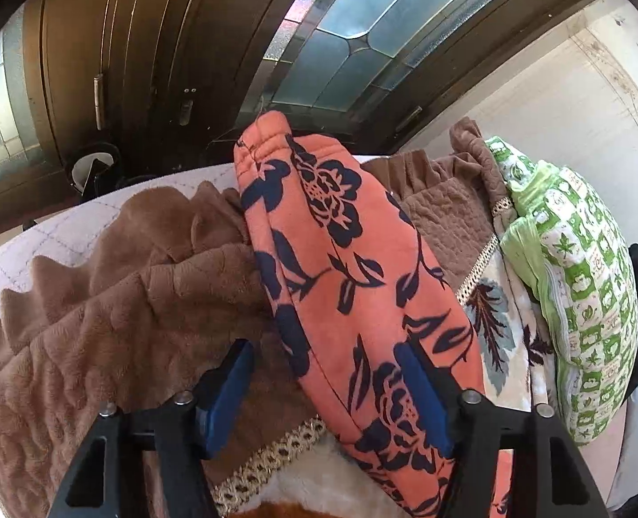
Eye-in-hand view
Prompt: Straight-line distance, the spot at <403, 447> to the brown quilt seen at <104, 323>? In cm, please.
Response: The 3D distance between the spot at <403, 447> and the brown quilt seen at <104, 323> comes to 13.3 cm.

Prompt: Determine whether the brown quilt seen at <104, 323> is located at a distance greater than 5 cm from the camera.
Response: Yes.

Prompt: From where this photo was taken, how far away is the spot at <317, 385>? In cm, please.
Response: The spot at <317, 385> sits 10.4 cm from the camera.

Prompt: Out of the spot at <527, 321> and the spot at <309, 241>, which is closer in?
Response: Measured from the camera, the closer of the spot at <527, 321> and the spot at <309, 241> is the spot at <309, 241>.

